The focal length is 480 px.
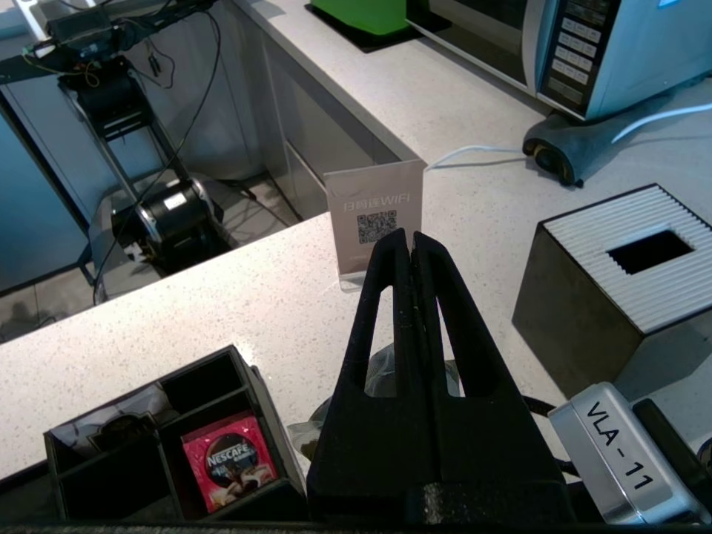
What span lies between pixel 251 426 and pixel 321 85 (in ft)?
2.670

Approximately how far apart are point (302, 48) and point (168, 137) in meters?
0.697

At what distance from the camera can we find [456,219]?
64.1 cm

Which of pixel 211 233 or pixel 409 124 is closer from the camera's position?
pixel 409 124

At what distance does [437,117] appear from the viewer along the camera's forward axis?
806 mm

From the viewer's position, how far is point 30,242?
163.0cm

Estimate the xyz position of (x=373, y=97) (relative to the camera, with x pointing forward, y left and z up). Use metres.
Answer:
(0.860, -0.032, 0.301)

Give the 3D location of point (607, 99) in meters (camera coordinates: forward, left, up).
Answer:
(0.690, -0.365, 0.244)

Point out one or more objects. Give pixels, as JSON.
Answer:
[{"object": "apparent tea bag", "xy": [379, 374]}]

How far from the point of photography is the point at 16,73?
1201 mm

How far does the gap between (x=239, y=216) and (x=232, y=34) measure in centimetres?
56.3

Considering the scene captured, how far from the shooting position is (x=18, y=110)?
1.357m

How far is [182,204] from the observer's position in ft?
4.411

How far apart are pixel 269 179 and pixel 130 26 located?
865 mm

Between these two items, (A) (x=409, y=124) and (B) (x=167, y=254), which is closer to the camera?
(A) (x=409, y=124)

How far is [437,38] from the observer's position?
901mm

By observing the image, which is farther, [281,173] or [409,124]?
[281,173]

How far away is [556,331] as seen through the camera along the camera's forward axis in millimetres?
447
